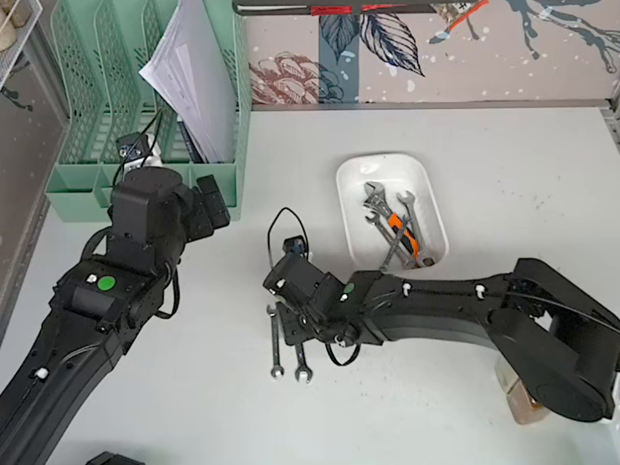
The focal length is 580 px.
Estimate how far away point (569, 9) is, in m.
1.133
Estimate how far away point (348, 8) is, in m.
0.926
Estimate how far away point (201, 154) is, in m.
1.031
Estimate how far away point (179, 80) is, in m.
0.928
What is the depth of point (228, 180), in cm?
103.5
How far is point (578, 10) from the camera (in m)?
1.136
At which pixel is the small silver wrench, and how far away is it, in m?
(276, 371), 0.877 m
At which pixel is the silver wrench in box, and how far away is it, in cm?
(395, 240), 101.4 cm
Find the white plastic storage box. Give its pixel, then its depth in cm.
(394, 216), 103.9 cm
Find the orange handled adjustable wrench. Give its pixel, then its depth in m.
(375, 197), 1.070 m
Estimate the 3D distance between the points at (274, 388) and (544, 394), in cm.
46.6
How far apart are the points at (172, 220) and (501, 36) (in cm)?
85.1
